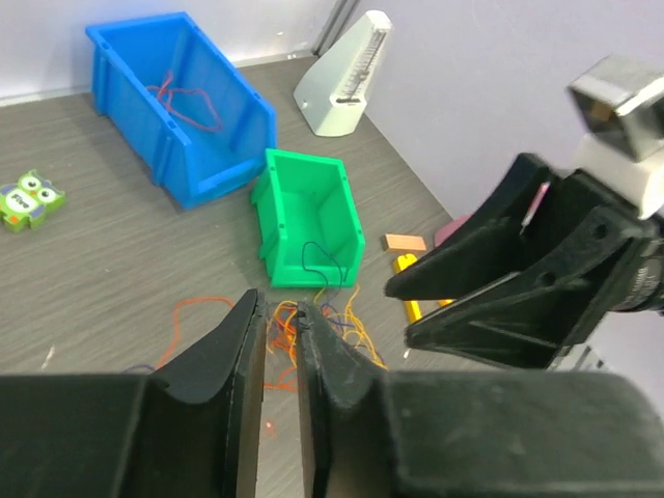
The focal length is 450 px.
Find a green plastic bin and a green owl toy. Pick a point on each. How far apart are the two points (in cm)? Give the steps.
Green plastic bin: pixel (301, 197), depth ≈ 69.1 cm
Green owl toy: pixel (29, 199), depth ≈ 50.1 cm
Difference across the image ≈ 31.2 cm
Depth difference = 69.1 − 50.1 = 19.0 cm
Straight-line distance = √(difference across the image² + depth difference²) = √(31.2² + 19.0²) = 36.5 cm
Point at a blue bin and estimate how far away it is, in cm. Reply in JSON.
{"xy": [182, 160], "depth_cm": 53.4}
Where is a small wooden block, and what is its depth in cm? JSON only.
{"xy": [398, 243], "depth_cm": 71.5}
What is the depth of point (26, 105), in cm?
58.4
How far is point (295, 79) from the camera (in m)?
0.845
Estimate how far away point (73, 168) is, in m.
0.564
